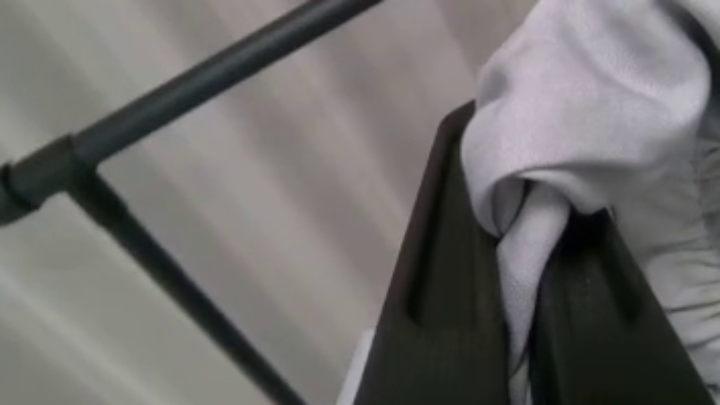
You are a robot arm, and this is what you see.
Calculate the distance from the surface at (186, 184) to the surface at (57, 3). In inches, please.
13.7 inches
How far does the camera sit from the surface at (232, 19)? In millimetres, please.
Close to 1033 millimetres.
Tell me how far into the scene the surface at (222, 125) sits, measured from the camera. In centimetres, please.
Approximately 111.9 centimetres.
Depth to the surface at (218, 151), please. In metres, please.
That's 1.142 metres.
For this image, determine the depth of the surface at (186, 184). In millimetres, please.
I'd estimate 1165 millimetres.
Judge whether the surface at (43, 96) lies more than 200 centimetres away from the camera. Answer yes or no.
no
